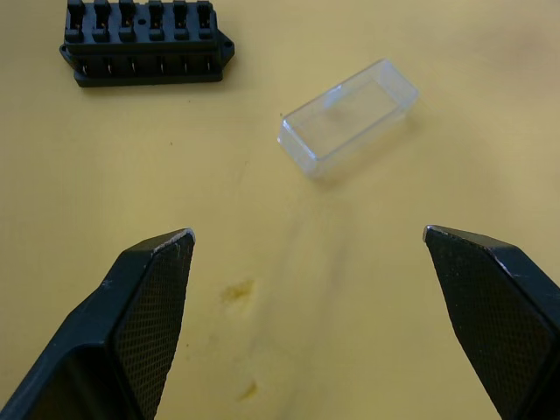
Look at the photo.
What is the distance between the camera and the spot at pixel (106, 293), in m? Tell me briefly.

About 0.063m.

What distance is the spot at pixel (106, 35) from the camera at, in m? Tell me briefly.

It's about 0.198m away.

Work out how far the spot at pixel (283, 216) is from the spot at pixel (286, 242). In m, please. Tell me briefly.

Roughly 0.015m in a straight line.

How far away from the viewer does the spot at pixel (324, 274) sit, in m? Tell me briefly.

Roughly 0.183m.

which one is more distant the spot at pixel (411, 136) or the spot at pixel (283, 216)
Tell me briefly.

It would be the spot at pixel (411, 136).

